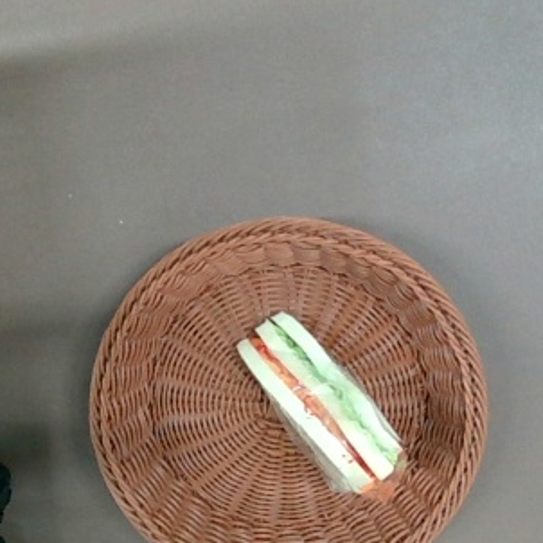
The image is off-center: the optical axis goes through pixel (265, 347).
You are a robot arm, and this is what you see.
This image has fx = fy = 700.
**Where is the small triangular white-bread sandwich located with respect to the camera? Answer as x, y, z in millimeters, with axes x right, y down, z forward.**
34, 31, 474

